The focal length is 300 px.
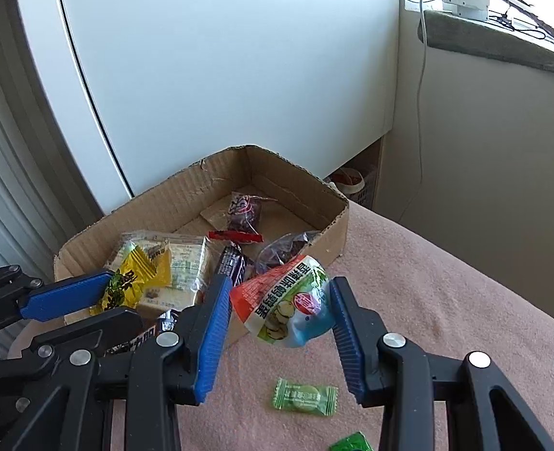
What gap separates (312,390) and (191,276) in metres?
0.132

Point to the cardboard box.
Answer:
[325, 217]

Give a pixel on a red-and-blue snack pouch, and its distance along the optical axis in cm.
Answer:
(287, 307), 10.7 cm

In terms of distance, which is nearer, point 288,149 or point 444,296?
point 444,296

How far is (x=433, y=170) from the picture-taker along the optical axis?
2.071 ft

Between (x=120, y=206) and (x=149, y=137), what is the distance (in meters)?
0.082

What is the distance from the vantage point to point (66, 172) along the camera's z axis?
1.139ft

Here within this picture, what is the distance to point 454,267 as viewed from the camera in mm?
259

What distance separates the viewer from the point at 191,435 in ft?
0.589

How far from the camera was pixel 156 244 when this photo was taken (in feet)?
0.846

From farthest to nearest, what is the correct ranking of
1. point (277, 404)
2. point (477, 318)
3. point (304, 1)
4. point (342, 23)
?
1. point (342, 23)
2. point (304, 1)
3. point (477, 318)
4. point (277, 404)

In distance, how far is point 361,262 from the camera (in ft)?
0.925

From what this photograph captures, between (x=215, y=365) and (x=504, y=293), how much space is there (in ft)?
0.931

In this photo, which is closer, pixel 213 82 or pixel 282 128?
pixel 213 82

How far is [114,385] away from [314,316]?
7.2 cm

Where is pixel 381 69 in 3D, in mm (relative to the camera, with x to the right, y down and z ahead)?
(221, -323, 536)

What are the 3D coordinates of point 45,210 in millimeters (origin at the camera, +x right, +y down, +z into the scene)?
(-347, -17, 348)

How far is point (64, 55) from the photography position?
18.0cm

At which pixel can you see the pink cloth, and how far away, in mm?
[468, 290], 238 mm

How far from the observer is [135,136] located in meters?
0.283
